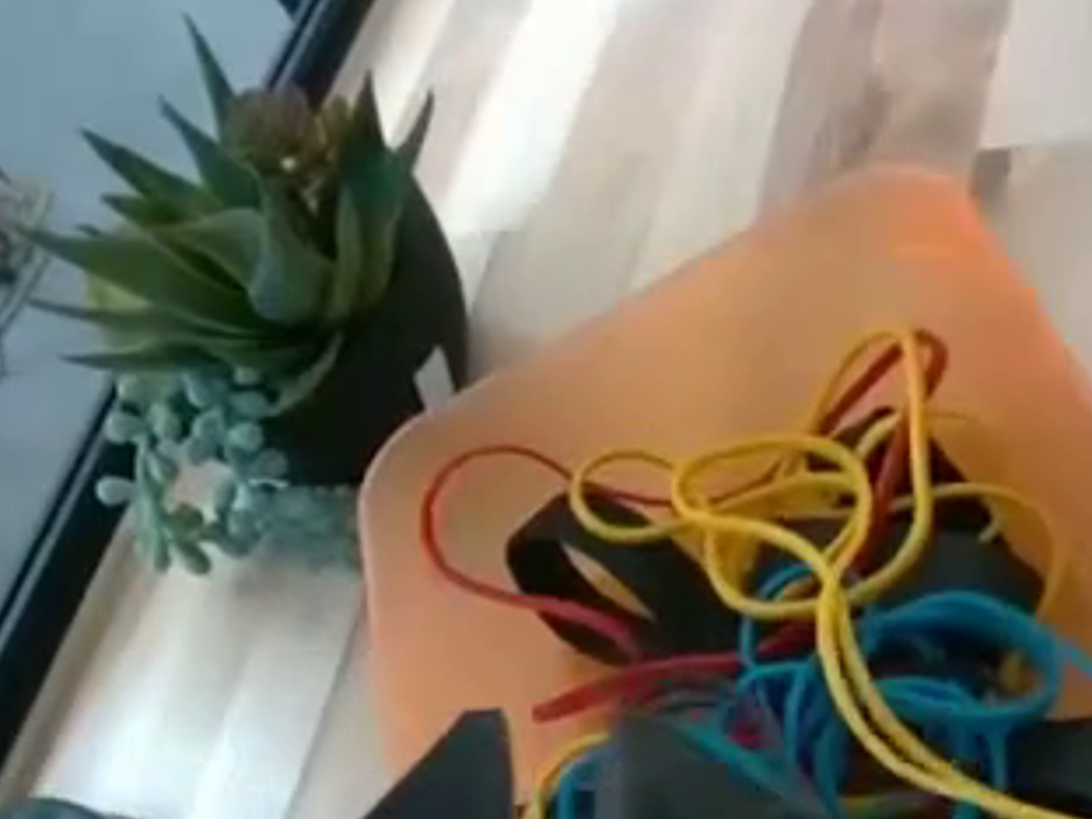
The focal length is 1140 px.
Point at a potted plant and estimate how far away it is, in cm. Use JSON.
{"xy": [274, 309], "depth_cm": 26.1}
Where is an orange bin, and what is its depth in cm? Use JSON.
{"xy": [701, 365], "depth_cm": 22.9}
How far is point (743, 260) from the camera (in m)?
0.22
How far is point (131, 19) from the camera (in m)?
3.06
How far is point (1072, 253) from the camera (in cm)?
24.7
